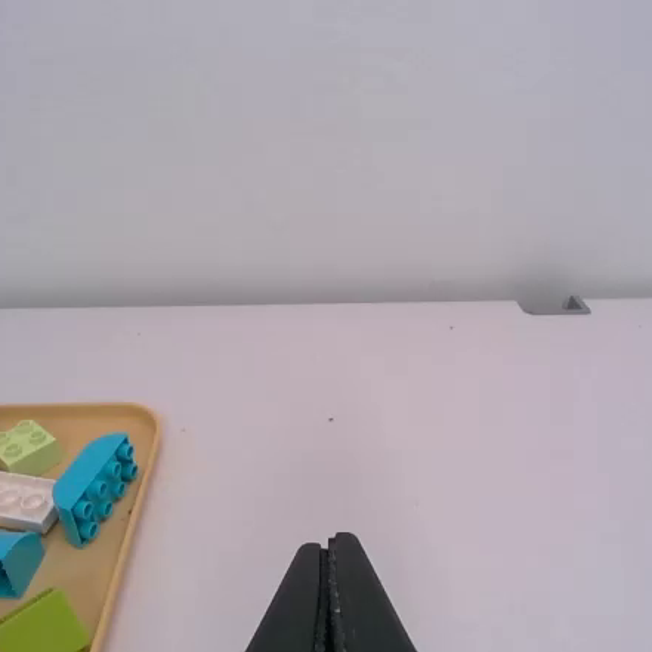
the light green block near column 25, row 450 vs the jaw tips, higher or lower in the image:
higher
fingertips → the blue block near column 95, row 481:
26.5 centimetres
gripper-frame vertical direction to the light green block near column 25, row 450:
down
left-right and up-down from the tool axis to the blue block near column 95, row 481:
13.0 centimetres to the left; 13.1 centimetres down
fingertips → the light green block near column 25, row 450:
32.5 centimetres
